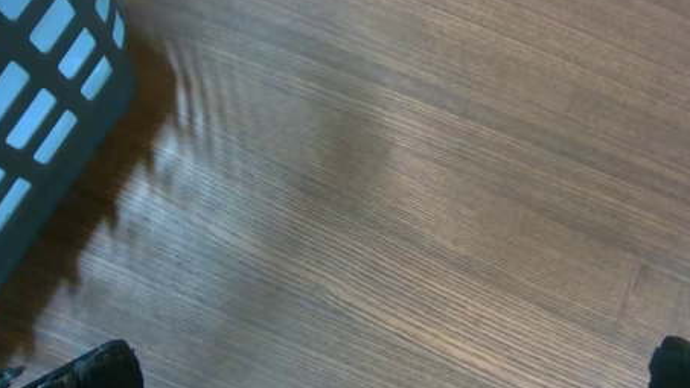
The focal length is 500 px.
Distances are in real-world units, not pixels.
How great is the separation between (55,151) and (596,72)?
1.041 ft

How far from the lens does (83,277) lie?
0.914ft

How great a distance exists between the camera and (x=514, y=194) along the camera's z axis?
11.44 inches

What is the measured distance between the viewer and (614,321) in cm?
26.9

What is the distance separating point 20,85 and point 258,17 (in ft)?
0.508

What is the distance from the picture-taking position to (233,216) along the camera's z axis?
287 millimetres

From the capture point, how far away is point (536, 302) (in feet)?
0.893

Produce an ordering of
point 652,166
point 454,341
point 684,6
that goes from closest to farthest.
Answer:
1. point 454,341
2. point 652,166
3. point 684,6

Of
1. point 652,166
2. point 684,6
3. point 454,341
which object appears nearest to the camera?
point 454,341

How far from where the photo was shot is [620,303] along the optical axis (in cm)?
27.1

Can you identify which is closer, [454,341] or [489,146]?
[454,341]

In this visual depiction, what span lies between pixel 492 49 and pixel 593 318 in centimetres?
18.0

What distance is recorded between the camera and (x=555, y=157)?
11.69 inches

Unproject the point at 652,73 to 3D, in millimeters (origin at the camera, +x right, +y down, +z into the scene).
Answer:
(209, -82, 313)

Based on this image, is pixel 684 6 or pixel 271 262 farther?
pixel 684 6

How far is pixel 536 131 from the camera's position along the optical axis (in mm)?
302

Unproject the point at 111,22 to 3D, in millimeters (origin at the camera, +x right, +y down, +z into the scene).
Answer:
(-110, -82, 247)

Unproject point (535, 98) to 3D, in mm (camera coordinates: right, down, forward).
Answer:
(123, -62, 308)

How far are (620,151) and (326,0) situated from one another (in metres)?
0.215

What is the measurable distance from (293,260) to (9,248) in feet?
0.451

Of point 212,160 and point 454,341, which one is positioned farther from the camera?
point 212,160

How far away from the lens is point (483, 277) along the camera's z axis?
10.88 inches

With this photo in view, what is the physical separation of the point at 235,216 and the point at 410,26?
16.6 centimetres
